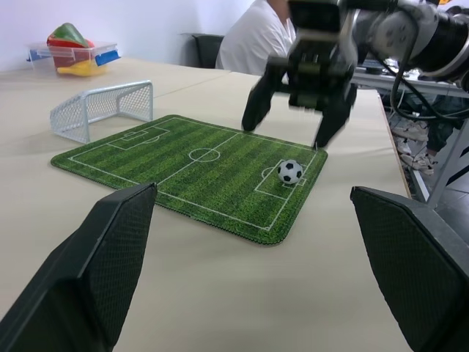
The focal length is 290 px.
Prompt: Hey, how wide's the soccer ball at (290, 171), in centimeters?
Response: roughly 2.4 cm

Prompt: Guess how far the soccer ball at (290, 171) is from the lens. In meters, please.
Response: Somewhere near 0.266 m.

